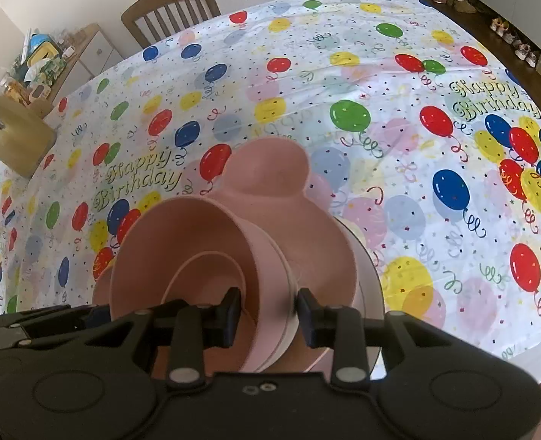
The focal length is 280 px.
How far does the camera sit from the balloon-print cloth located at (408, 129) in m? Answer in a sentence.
The camera is 0.279 meters from the balloon-print cloth located at (408, 129).

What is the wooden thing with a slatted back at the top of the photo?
It is a chair.

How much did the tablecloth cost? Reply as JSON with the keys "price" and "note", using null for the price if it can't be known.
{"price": null, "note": "The photo does not show what the tablecloth cost, so I can't tell."}

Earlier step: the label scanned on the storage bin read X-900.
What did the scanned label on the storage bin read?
It read X-900.

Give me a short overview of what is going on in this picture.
A black gripper is at a table covered with a colourful party tablecloth, with pink dishes between and around its fingers. A wooden chair stands beyond the table, and a small cabinet with clutter on top is in the upper left corner.

